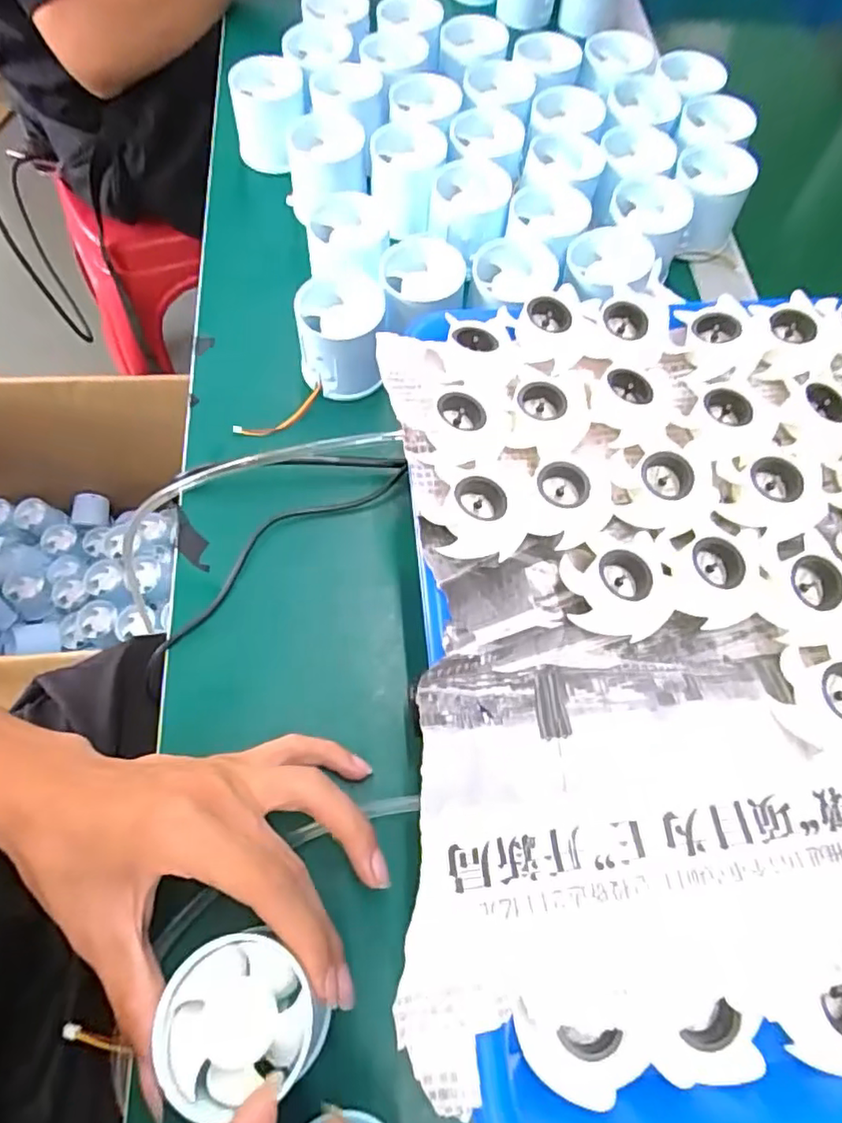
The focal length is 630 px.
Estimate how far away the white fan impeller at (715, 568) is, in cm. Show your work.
Edges: (709, 519), (708, 630)
True size ≈ 4.4 cm
Size in pixels = √((709 − 708)² + (630 − 519)²) = 111 px
Distance from the camera = focal length × true size ÷ size in pixels = 630 × 4.4 ÷ 111 = 25.0 cm
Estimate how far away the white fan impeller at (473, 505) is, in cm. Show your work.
Edges: (418, 510), (528, 510)
True size ≈ 4.5 cm
Size in pixels = 528 − 418 = 110 px
Distance from the camera = focal length × true size ÷ size in pixels = 630 × 4.5 ÷ 110 = 25.8 cm
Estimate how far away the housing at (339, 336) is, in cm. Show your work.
Edges: (340, 272), (340, 401)
True size ≈ 7.8 cm
Size in pixels = 401 − 272 = 129 px
Distance from the camera = focal length × true size ÷ size in pixels = 630 × 7.8 ÷ 129 = 38.1 cm
